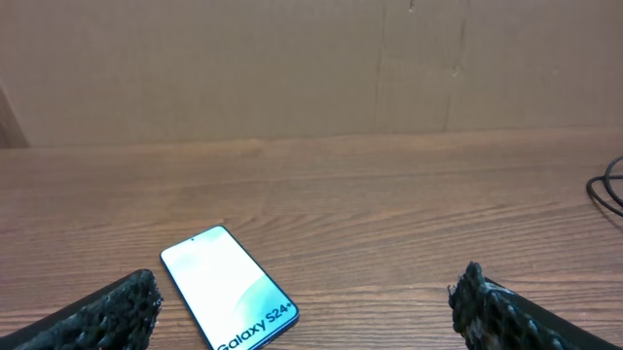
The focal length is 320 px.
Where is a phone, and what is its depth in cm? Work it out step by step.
Location: (243, 310)
Edges: (190, 311), (263, 270)
Apparent size = √((263 − 190)² + (311 − 270)²) = 84 px
Actual size ≈ 7.3 cm
Depth = focal length × actual size ÷ apparent size = 320 × 7.3 ÷ 84 = 27.8 cm
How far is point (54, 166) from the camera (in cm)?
53.1
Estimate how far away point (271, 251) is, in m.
0.347
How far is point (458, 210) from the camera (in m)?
0.405
